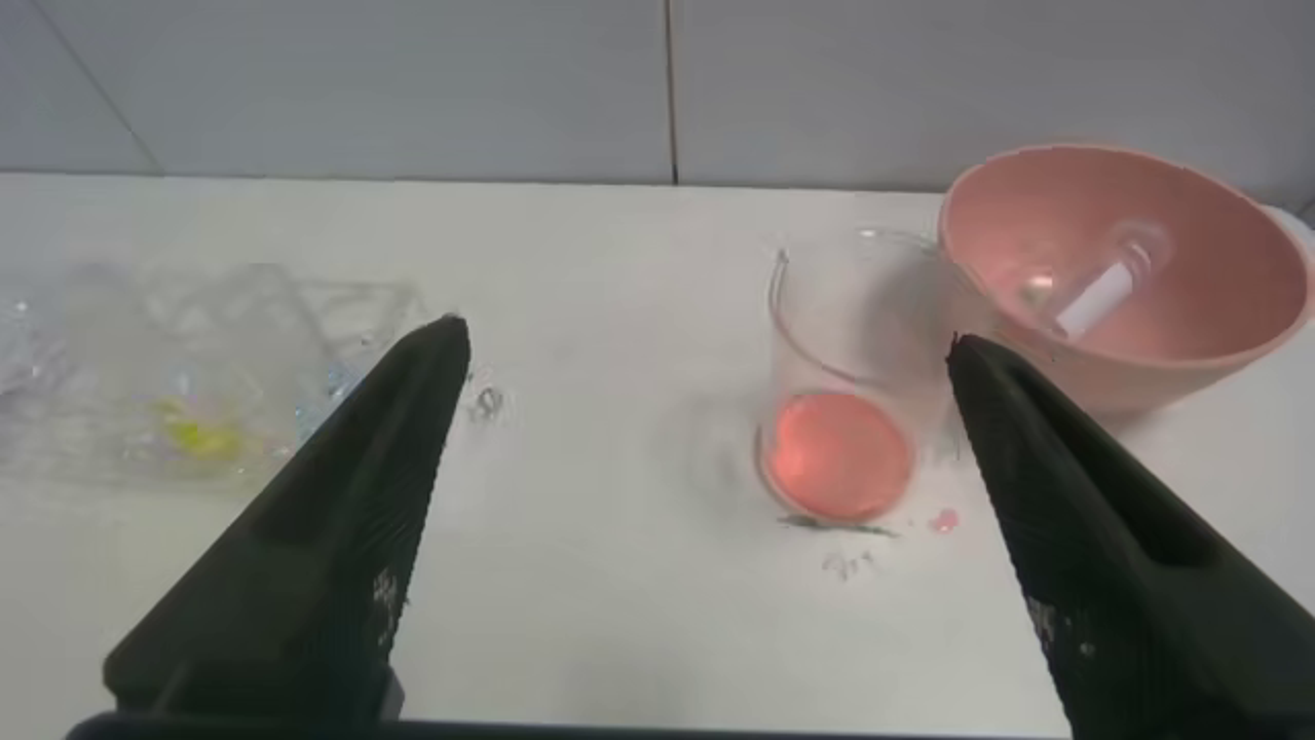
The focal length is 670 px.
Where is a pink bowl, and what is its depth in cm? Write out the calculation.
Position in the image: (1217, 311)
Endpoints: (996, 157), (1241, 367)
Size in pixels = √((1241 - 996)² + (367 - 157)²) = 323 px
Real size ≈ 15.0 cm
Distance = focal length × real size / size in pixels = 670 × 15.0 / 323 = 31.1 cm
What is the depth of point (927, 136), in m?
0.42
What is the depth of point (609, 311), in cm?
39.3
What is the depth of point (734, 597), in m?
0.28
